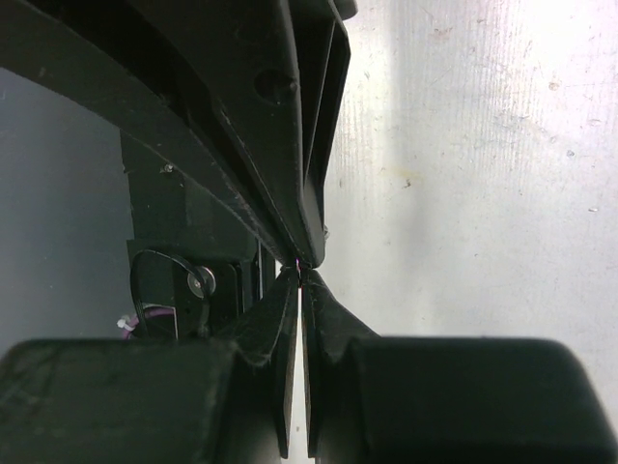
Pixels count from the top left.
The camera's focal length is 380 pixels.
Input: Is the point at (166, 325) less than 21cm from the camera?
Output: Nope
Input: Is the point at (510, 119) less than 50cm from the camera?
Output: Yep
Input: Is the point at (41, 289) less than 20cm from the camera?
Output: Nope
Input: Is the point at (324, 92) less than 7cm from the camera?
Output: Nope
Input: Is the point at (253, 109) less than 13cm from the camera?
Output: Yep
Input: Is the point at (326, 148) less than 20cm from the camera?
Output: Yep
